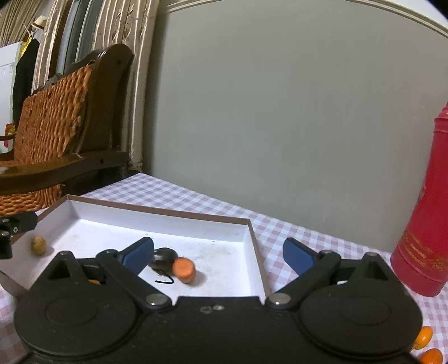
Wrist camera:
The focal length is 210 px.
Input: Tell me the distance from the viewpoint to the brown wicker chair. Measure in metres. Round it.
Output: 0.48
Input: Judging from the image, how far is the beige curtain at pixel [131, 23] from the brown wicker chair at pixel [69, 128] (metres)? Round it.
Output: 0.39
